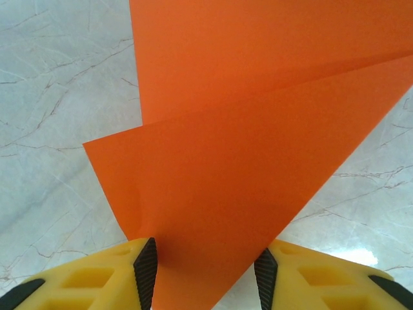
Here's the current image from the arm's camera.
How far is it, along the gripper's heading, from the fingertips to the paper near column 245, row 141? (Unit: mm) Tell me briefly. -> Approx. 14 mm.
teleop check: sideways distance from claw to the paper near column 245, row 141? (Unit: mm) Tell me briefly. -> It's 14 mm to the right.
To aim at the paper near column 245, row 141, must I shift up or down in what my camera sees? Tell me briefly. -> That's a move up.
